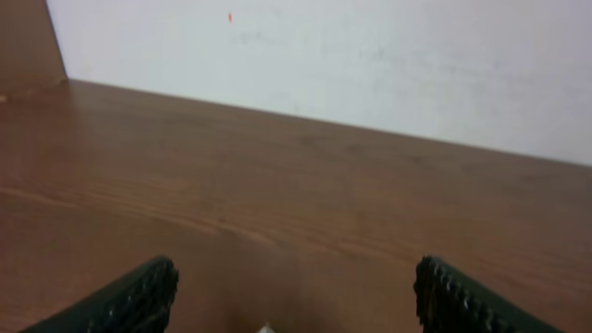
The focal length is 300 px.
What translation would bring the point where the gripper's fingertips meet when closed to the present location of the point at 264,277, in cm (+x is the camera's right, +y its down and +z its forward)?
(-3.1, 7.0, 18.5)

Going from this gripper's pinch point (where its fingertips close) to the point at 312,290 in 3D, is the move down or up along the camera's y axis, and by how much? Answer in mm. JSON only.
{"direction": "down", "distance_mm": 80}

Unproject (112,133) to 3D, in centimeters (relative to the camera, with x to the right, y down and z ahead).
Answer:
(-28.7, -5.1, 45.9)

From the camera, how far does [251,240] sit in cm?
31.6

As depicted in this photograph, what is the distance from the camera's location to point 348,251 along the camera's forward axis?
32.3 cm

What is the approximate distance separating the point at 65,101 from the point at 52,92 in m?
0.057

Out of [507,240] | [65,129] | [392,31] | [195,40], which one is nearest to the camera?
[507,240]

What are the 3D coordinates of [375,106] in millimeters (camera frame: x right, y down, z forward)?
(150, -118, 590)

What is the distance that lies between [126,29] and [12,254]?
45.2cm

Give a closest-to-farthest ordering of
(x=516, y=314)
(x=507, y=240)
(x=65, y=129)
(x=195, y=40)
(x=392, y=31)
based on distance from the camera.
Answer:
(x=516, y=314) → (x=507, y=240) → (x=65, y=129) → (x=392, y=31) → (x=195, y=40)

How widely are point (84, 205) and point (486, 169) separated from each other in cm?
60.4

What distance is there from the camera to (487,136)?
59.9 cm

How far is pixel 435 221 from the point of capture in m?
0.385

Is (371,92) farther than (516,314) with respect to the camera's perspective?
Yes

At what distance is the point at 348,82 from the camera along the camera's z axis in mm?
571

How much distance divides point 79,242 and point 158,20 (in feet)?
1.414

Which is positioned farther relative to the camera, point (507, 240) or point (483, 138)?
point (483, 138)

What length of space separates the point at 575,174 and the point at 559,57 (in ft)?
0.728

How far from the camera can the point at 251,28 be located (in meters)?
0.537

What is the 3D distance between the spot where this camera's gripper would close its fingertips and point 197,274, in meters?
0.210

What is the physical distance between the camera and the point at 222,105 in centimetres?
60.3

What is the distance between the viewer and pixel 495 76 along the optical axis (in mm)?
537

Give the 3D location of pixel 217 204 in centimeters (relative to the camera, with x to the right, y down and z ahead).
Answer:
(-9.6, 4.5, 35.6)

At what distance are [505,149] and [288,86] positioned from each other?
460 mm

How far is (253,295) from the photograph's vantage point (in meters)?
0.263

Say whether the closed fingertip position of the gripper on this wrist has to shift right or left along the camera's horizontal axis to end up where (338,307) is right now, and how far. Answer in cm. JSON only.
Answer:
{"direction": "right", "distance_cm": 3.6}

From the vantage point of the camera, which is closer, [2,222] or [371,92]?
[2,222]
